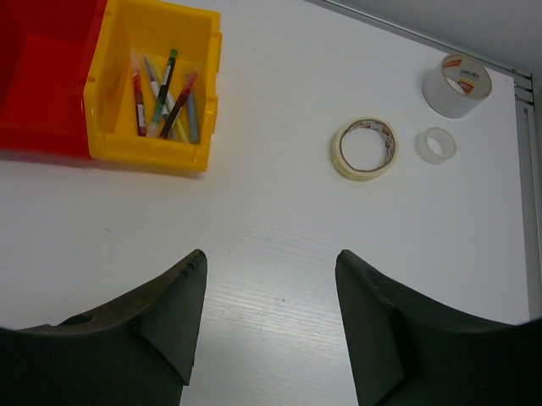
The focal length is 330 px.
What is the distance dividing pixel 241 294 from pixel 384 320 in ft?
0.926

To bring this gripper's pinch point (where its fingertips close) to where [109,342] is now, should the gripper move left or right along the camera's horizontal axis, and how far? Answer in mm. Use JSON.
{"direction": "left", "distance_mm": 29}

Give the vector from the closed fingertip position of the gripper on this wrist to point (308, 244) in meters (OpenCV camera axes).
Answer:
(0.041, 0.022, 0.238)

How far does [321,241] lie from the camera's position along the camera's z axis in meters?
0.391

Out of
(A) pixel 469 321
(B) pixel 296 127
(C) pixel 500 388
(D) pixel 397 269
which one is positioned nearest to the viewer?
(C) pixel 500 388

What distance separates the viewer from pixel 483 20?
560 millimetres

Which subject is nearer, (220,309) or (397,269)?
(220,309)

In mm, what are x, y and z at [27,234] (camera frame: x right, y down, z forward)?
(-247, 29, 329)

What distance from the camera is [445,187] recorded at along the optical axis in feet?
1.501

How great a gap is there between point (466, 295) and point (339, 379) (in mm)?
193

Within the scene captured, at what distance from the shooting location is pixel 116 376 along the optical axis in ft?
0.211

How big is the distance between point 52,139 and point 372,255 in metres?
0.366

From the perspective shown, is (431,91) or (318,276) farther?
(431,91)

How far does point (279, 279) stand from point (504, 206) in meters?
0.345

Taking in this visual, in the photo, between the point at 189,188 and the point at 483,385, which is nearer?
the point at 483,385

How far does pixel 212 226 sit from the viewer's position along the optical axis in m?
0.370

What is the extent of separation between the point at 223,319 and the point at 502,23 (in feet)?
2.125

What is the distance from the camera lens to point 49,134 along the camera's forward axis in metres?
0.323

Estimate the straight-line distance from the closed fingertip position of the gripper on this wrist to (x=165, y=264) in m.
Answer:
0.231

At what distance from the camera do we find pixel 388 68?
514mm

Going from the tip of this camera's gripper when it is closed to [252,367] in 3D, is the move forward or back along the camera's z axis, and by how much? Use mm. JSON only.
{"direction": "forward", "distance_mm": 181}

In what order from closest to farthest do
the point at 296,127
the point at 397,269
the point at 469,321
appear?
1. the point at 469,321
2. the point at 397,269
3. the point at 296,127

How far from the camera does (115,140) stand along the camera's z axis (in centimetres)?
33.1

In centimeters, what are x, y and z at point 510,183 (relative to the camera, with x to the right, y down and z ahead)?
(34.6, -3.3, 48.5)

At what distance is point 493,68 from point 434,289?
449mm

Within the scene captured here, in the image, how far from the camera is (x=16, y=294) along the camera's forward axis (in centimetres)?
30.9

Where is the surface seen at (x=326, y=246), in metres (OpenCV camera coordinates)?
(0.060, 0.048, 0.390)
